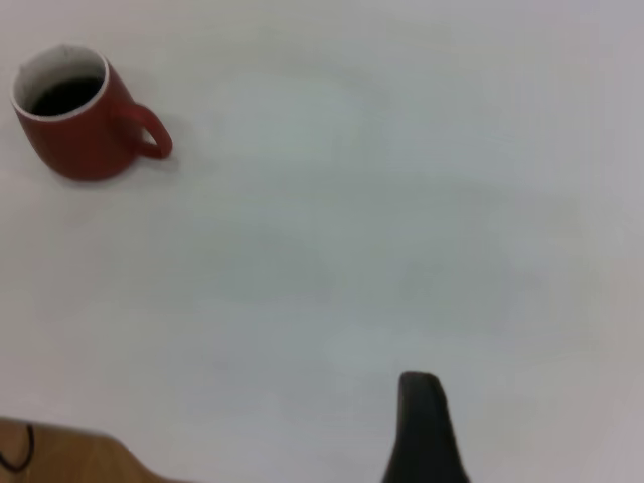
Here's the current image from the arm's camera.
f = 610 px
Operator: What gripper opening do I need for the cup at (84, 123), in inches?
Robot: About 3.9 in
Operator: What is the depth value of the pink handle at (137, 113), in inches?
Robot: About 20.4 in
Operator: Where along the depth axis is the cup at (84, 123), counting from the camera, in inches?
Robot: About 19.9 in
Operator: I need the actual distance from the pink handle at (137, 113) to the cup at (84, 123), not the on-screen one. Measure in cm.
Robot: About 4.3 cm
